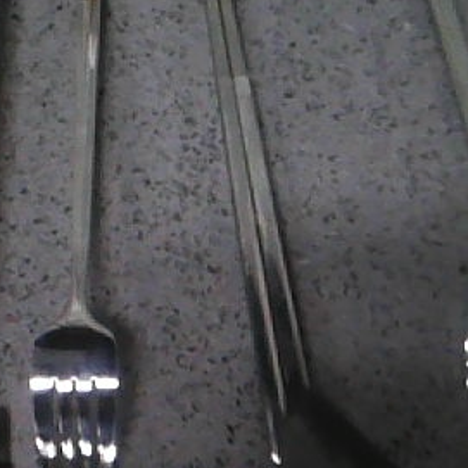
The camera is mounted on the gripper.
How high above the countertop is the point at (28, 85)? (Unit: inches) 0.0 inches
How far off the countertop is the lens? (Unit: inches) 9.6 inches
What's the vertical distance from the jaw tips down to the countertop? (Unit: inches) 4.9 inches
